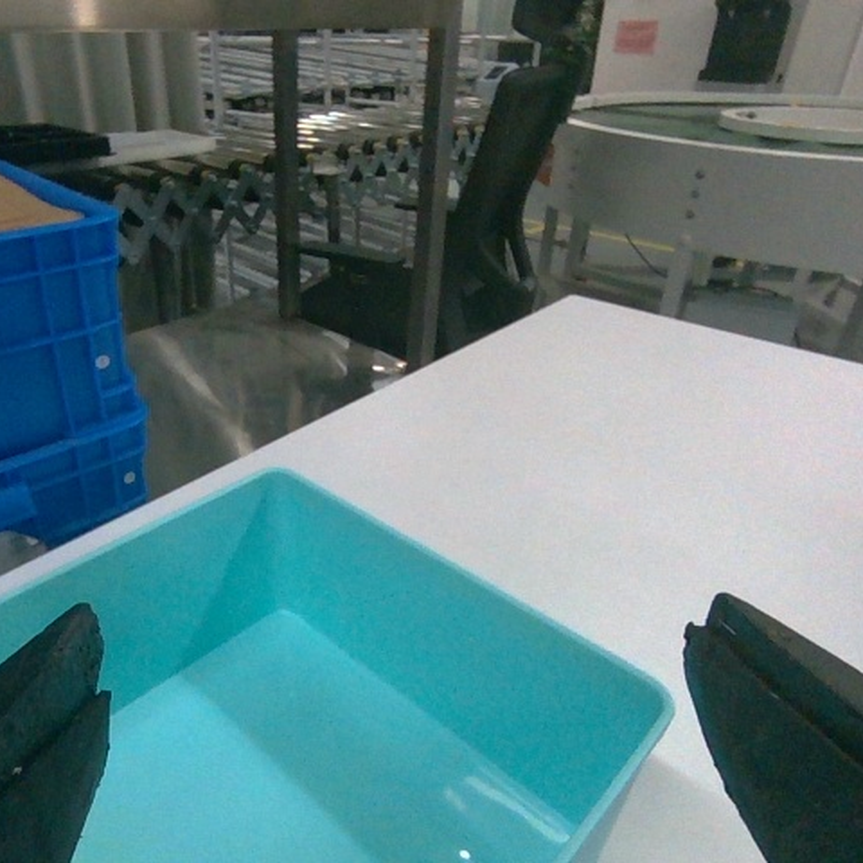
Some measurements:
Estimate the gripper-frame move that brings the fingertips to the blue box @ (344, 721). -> 6 mm left, 247 mm down, 180 mm forward
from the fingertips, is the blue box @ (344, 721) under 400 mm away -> Yes
